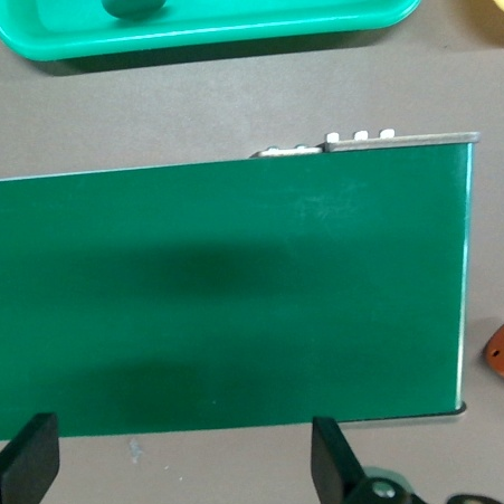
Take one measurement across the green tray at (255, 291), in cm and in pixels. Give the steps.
Physical size ≈ 14.5 cm
Edge pixels: (158, 168), (173, 429)
Size in the image = √((173 - 158)² + (429 - 168)²) = 261 px
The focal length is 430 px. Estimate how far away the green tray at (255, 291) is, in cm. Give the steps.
Depth = focal length · physical size / size in the image = 430 · 14.5 / 261 = 23.9 cm
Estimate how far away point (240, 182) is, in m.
0.220
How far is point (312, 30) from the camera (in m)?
0.248
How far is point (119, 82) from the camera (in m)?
0.277
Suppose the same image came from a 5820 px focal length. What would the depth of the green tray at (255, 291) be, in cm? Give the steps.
Depth = focal length · physical size / size in the image = 5820 · 14.5 / 261 = 323.3 cm
